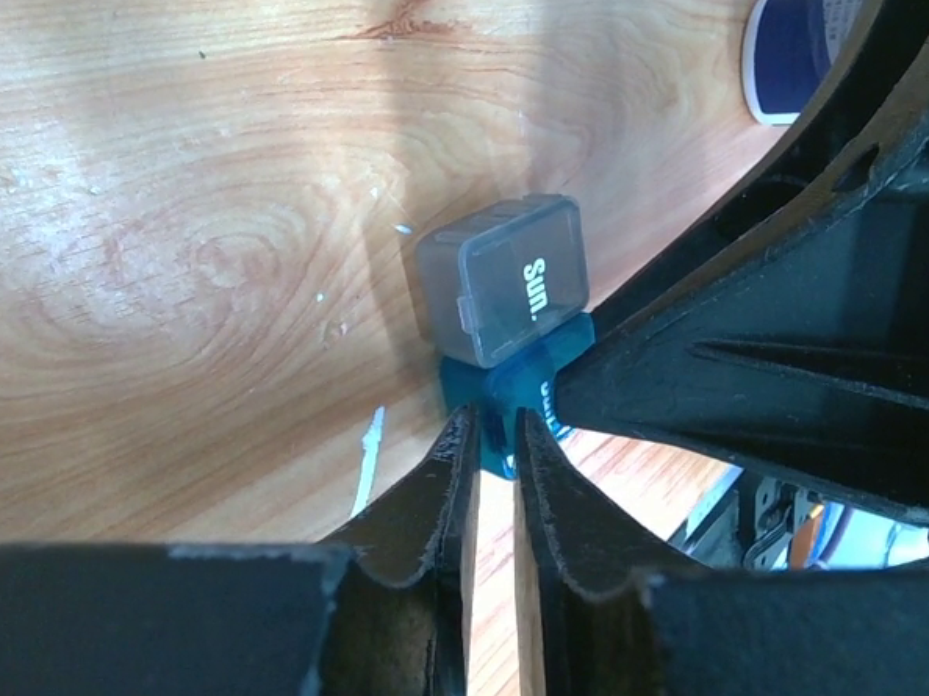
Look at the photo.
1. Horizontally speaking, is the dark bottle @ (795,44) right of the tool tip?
yep
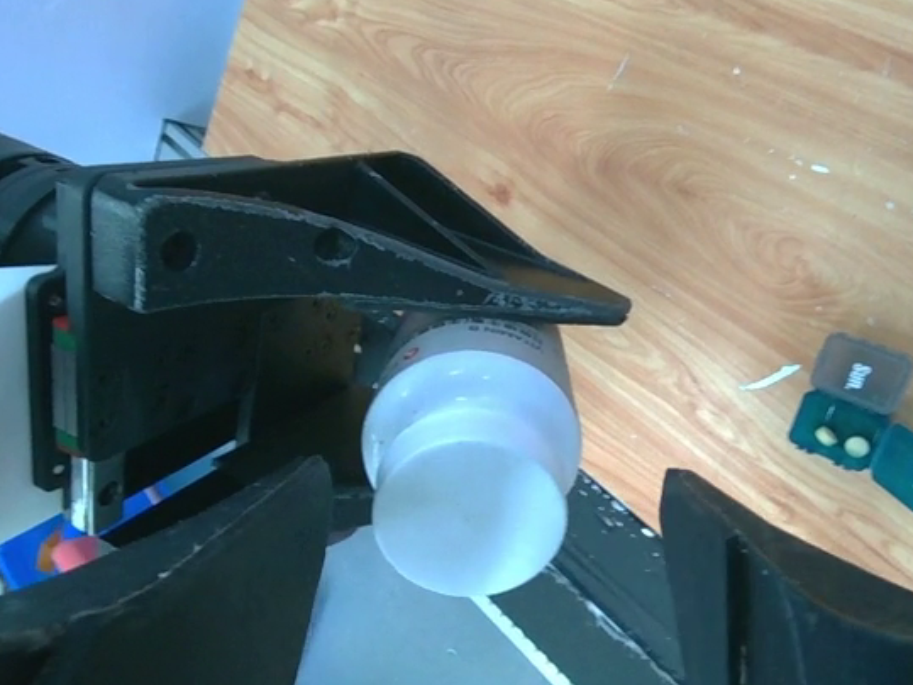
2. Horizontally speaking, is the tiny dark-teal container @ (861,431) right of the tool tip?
yep
